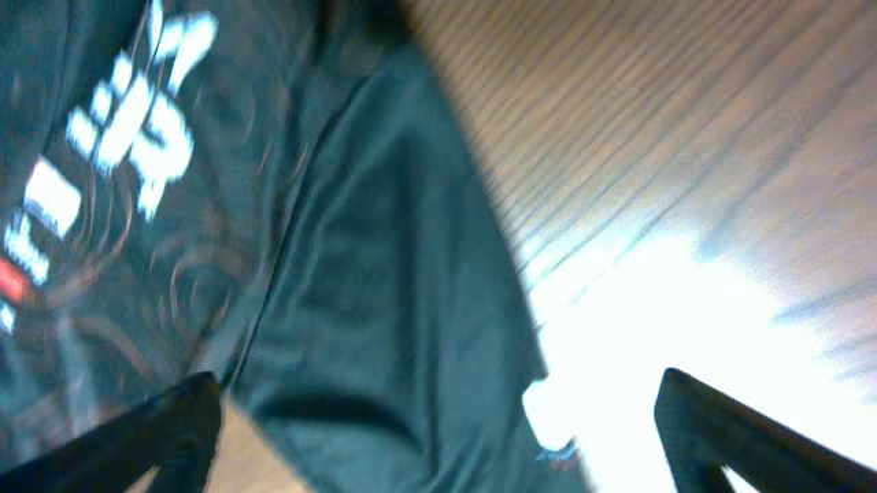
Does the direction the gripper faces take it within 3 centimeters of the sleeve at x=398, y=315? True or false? false
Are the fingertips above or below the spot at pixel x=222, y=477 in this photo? above
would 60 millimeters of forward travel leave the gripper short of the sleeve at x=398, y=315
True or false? true
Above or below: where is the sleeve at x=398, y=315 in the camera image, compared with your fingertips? above
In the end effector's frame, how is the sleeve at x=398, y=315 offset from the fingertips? left: 1.8 centimeters / down: 4.9 centimeters / forward: 10.8 centimeters
